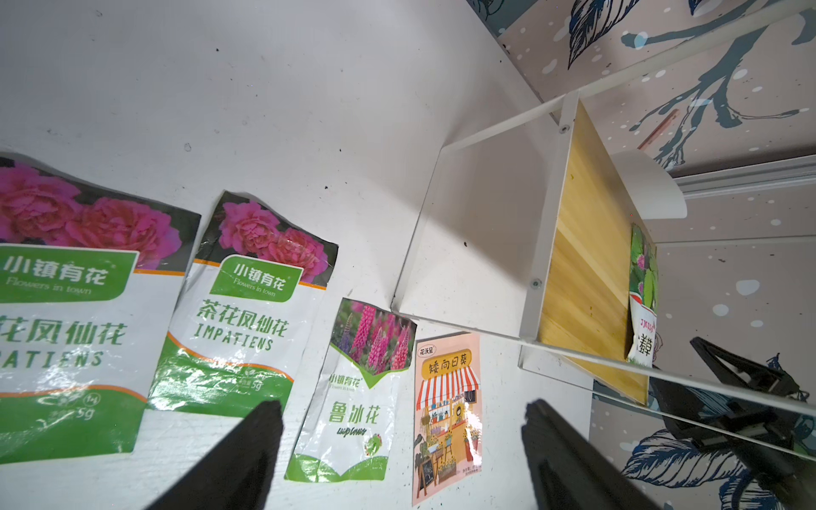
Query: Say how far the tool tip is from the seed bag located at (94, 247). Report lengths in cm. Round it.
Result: 21cm
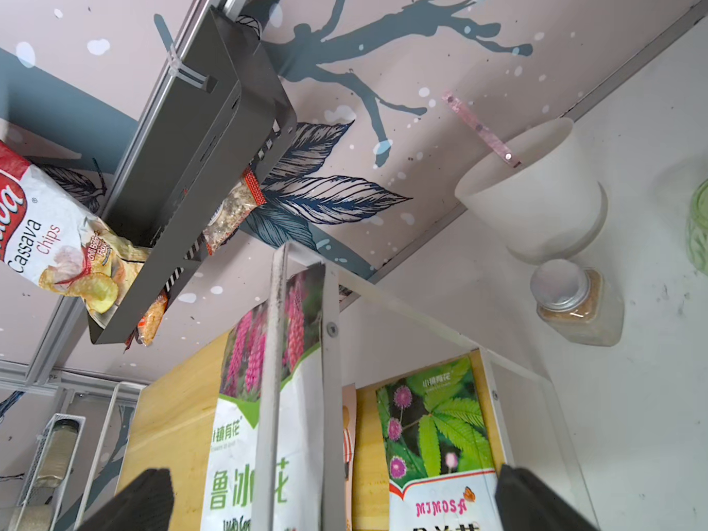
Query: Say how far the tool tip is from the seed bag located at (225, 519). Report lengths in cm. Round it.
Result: 11cm
